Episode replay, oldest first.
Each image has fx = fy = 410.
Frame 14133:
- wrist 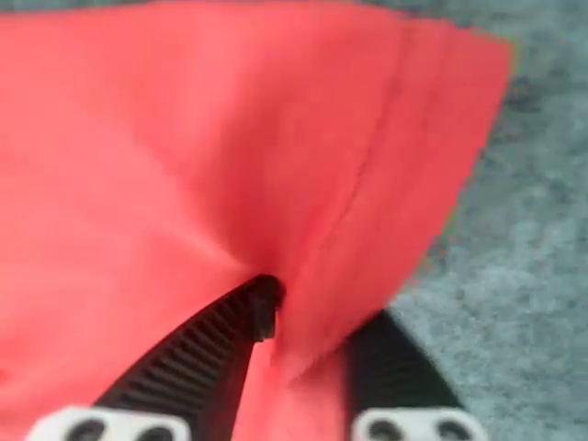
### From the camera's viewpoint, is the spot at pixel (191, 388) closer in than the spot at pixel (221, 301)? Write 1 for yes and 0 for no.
1

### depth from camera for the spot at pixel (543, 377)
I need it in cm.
Approximately 14.5 centimetres

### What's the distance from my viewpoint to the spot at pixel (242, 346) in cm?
Approximately 10.5 centimetres

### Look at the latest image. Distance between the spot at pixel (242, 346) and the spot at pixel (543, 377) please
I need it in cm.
Approximately 11.0 centimetres

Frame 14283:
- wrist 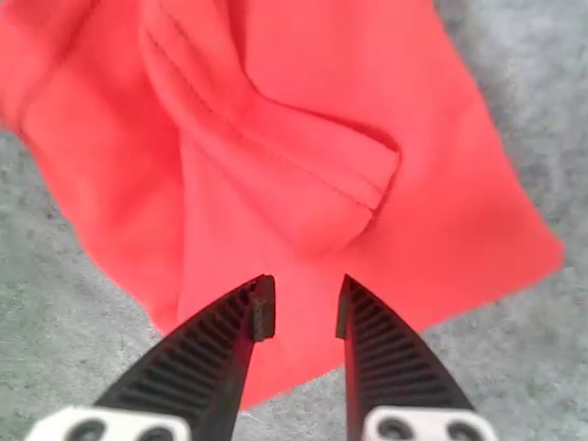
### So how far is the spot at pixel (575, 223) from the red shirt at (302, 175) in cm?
Approximately 11.1 centimetres

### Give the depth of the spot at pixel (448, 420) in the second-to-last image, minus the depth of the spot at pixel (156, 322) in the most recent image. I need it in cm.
-12.3 centimetres

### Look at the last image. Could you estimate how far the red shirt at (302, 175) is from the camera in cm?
Approximately 15.9 centimetres

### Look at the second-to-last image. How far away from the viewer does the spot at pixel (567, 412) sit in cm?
Approximately 15.5 centimetres

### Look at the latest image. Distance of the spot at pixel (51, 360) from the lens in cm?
Approximately 21.1 centimetres

